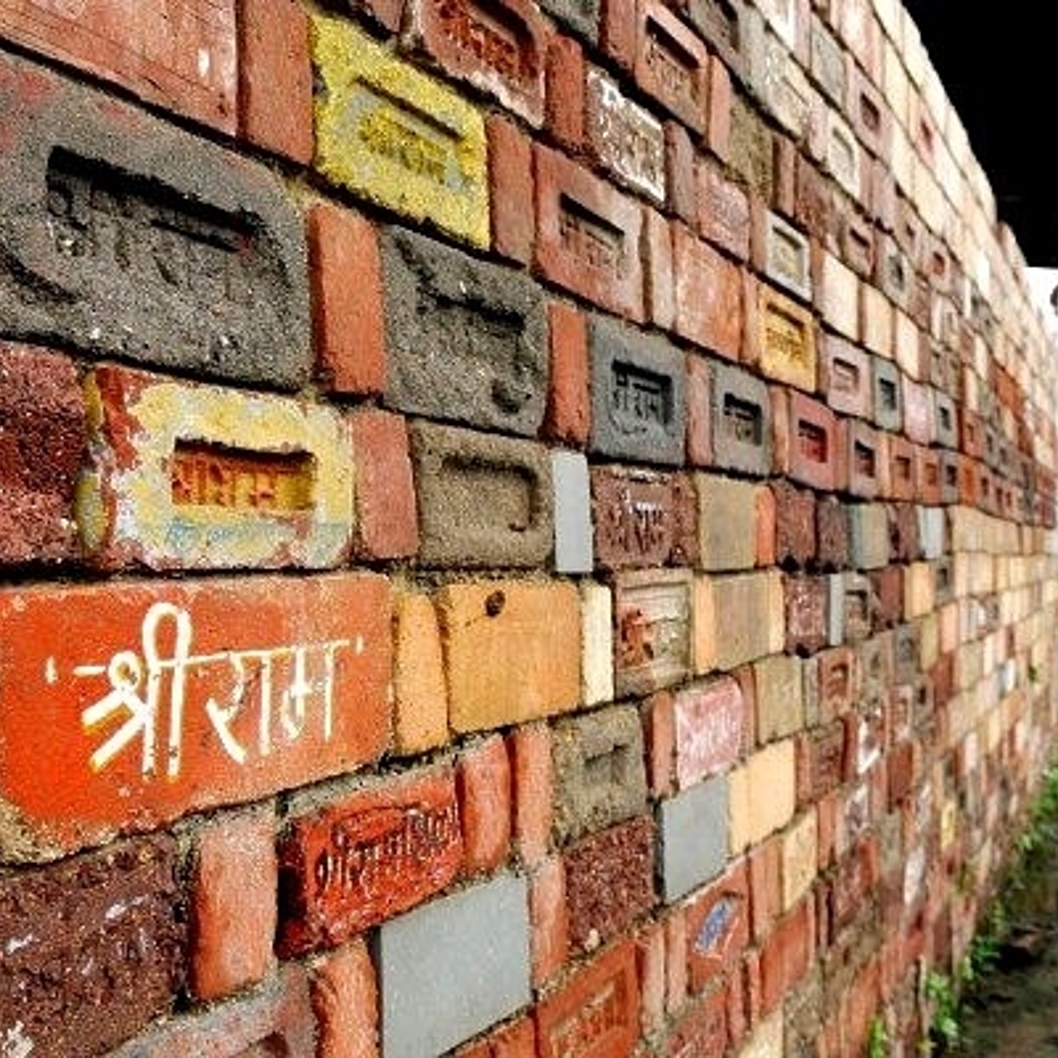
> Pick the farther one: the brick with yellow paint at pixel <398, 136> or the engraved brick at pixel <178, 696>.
brick with yellow paint
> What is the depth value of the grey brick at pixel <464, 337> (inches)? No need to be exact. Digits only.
39
